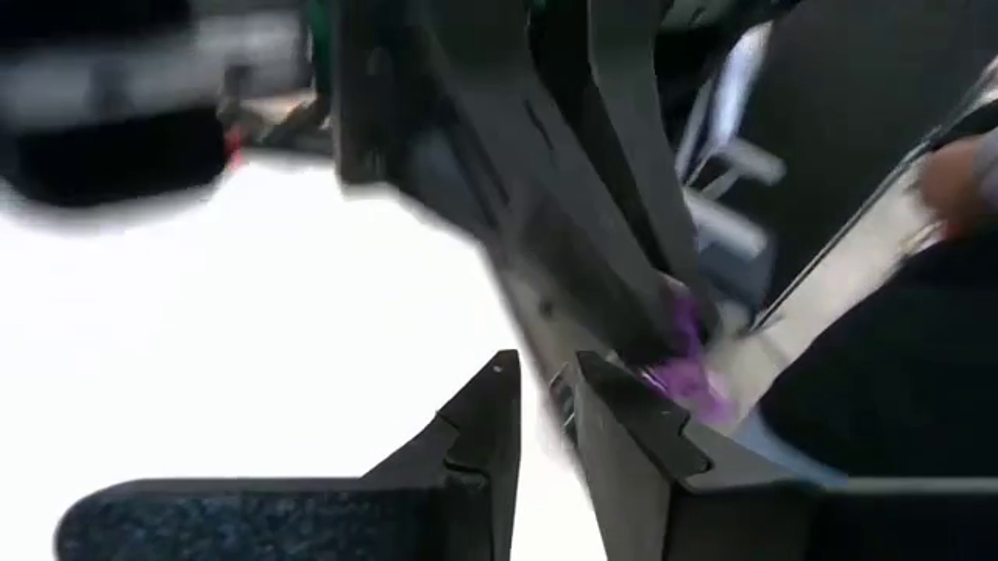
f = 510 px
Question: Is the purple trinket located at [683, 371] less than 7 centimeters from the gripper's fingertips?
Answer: yes

